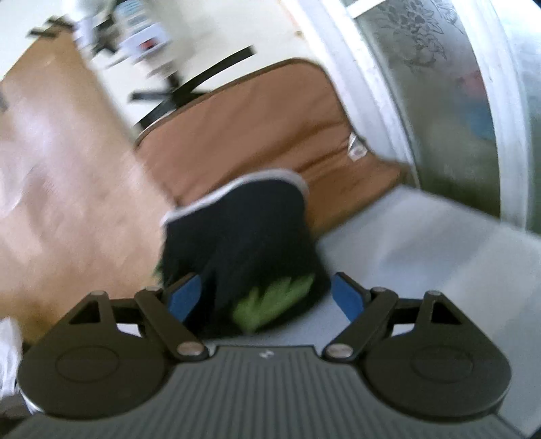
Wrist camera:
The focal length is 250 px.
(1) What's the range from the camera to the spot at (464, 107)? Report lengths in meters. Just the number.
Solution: 0.268
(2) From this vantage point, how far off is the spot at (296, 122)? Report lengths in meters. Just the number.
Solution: 0.392
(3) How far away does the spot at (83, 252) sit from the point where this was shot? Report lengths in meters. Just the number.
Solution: 0.388
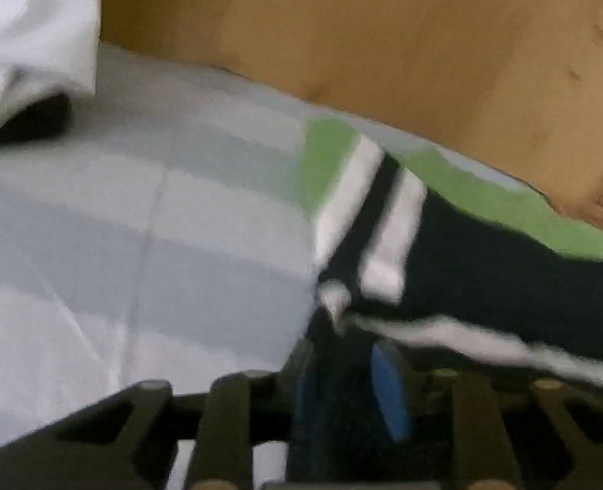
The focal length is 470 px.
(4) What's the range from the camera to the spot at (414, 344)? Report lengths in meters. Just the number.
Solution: 0.250
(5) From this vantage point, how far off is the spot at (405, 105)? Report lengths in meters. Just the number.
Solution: 0.452
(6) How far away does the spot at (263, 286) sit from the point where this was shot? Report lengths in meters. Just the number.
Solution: 0.270
